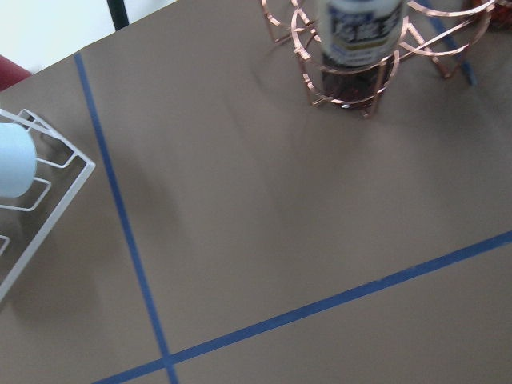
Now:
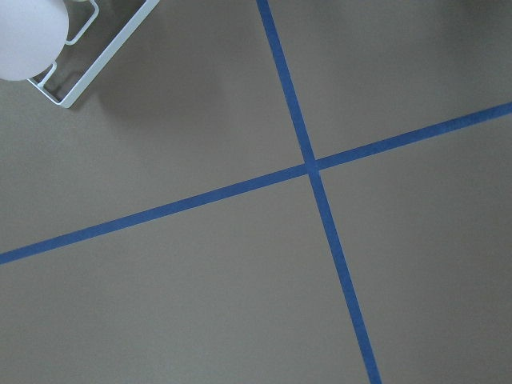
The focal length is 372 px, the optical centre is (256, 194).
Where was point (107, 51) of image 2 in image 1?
[17, 269]
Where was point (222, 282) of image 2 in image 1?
out of view
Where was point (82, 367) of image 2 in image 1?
out of view
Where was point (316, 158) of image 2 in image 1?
[171, 352]
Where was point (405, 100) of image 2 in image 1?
[239, 298]
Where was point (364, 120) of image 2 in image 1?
[207, 317]
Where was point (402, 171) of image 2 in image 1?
[241, 364]
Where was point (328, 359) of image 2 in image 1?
out of view
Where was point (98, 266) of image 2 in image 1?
out of view
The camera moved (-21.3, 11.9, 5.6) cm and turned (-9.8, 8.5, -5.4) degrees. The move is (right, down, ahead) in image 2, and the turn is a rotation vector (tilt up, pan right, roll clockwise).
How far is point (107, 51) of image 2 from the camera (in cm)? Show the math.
Same point in image 1: (17, 269)
Lens distortion: small
Corrected for the turn = (17, 269) rotated by (9.8, -8.5, 5.4) degrees = (-69, 182)
Parallax in x = -69 - 107 = -176 px
Pixels from centre = -69 - 256 = -325 px
Depth = (focal length * move right - pixels from centre * move ahead) / parallax = (372 * (-21.3) - (-325) * 5.6) / (-176) = (-7923.6 - (-1820)) / (-176) = -6103.6 / (-176) = 34.7 cm
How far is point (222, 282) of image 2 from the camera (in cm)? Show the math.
Same point in image 1: out of view, so can't triangulate
Depth by eye: about 34.1 cm
